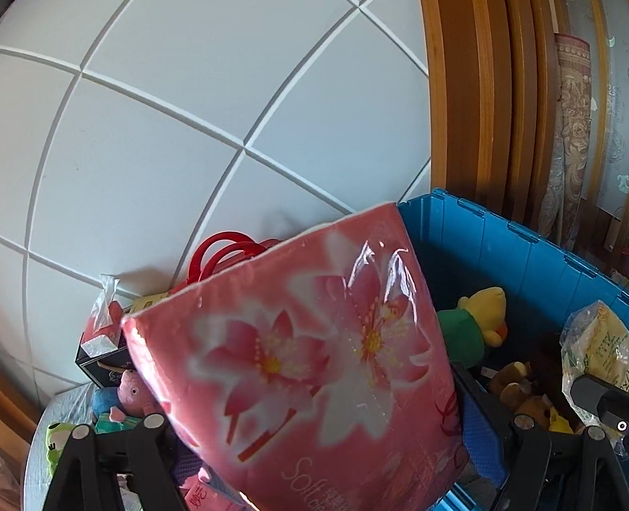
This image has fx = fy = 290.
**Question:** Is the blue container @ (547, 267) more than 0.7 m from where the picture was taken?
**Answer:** nope

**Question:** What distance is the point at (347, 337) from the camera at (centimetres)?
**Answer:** 6.4 cm.

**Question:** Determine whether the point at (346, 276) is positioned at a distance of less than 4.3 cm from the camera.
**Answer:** nope

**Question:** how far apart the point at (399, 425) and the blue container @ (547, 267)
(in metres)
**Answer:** Somewhere around 0.456 m.

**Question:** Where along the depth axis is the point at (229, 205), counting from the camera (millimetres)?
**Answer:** It's about 599 mm away.

